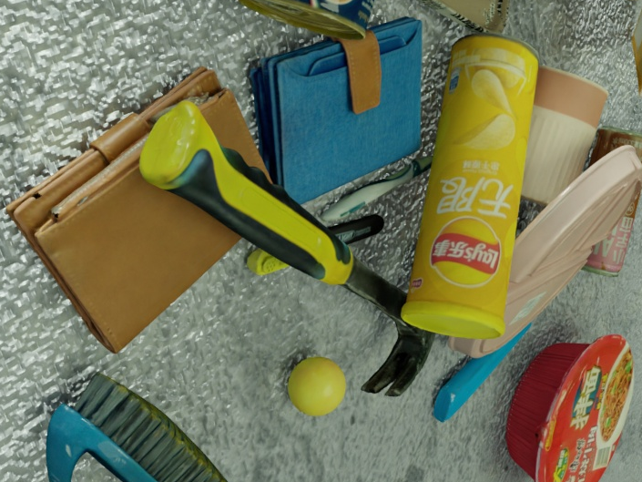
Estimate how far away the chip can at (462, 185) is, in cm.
60.0
